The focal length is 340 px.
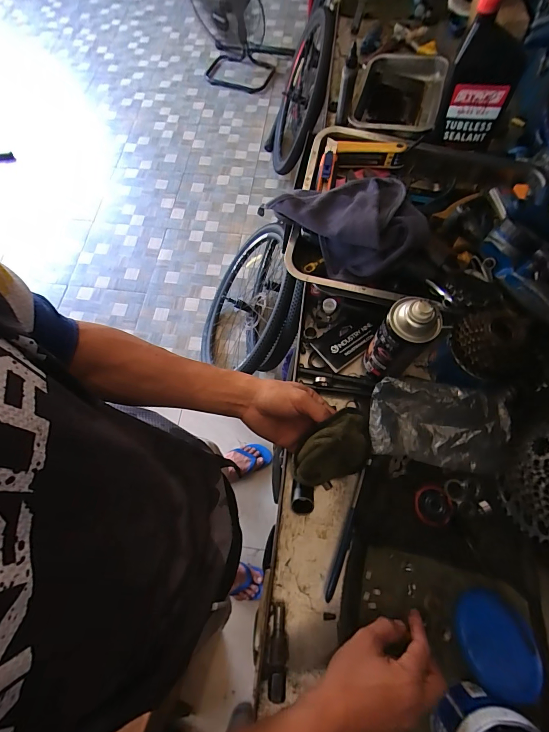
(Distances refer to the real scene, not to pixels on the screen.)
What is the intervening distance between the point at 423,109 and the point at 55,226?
6.408ft

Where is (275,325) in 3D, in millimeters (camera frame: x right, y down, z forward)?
(2, -129, 1093)

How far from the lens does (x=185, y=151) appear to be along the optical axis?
1974 mm

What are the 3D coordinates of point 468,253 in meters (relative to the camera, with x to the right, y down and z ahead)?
(0.295, -0.170, 0.521)

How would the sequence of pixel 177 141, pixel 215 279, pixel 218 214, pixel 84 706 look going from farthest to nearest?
1. pixel 177 141
2. pixel 218 214
3. pixel 215 279
4. pixel 84 706

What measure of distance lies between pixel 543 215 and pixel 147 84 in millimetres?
2496

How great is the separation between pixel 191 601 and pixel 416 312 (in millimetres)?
415

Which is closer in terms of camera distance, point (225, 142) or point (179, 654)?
point (179, 654)

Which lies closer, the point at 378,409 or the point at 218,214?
the point at 378,409

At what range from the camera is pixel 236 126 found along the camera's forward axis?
205.1cm

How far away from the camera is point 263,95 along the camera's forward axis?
2075 mm

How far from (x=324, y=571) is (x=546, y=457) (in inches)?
11.96

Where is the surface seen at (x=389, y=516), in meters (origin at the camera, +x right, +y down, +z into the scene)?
(0.160, 0.210, 0.479)

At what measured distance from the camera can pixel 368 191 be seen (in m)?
0.518

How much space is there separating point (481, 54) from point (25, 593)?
0.836 metres

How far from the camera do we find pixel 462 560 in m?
0.454

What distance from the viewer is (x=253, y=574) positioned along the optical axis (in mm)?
1167

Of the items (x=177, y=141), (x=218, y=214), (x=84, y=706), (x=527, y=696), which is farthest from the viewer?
(x=177, y=141)

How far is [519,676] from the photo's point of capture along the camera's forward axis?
1.256 ft

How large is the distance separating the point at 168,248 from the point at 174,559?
1.677 m

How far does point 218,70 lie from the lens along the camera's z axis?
7.023 feet

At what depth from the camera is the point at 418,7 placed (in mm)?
867

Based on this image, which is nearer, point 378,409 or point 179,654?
point 179,654
